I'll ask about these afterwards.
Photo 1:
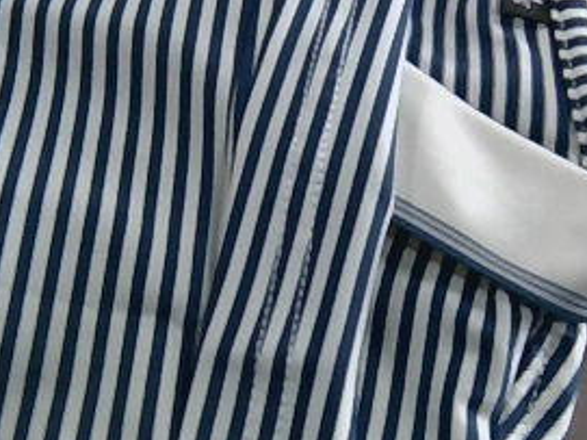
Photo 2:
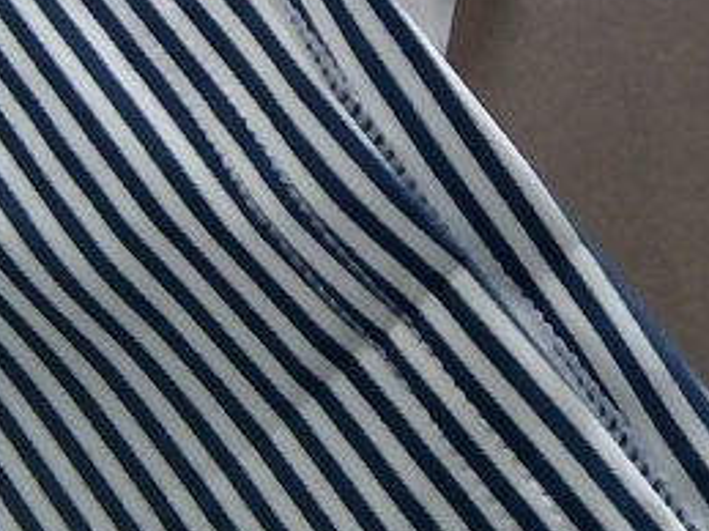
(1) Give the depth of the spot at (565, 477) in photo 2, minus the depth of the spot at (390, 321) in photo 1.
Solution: -33 millimeters
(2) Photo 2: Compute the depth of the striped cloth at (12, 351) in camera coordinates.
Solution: 204 millimeters
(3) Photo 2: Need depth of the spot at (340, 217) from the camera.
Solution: 193 millimeters
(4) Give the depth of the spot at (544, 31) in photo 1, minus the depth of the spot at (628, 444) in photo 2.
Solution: 77 millimeters
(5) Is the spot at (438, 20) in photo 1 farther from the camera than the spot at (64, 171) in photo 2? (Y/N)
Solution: Y
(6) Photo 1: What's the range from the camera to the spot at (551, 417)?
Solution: 209 millimeters
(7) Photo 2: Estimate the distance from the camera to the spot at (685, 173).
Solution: 197 millimeters
